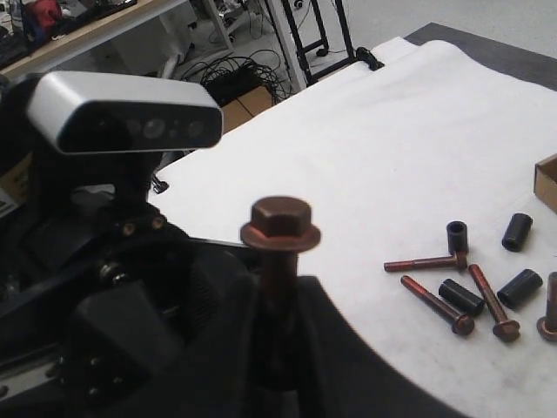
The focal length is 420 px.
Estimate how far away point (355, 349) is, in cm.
8.1
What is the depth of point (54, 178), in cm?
17.2
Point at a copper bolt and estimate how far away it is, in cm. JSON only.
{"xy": [457, 261], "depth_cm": 38.9}
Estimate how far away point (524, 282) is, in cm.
35.2
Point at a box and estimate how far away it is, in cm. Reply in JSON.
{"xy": [542, 167], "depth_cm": 40.2}
